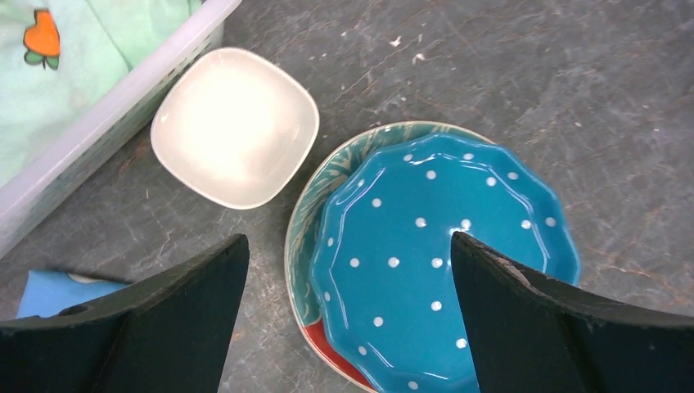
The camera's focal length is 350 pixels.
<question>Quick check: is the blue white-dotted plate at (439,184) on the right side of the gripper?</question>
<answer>yes</answer>
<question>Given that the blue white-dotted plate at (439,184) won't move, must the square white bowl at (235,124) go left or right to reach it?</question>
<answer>right</answer>
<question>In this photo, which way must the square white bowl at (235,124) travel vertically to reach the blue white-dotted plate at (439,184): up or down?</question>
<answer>down</answer>
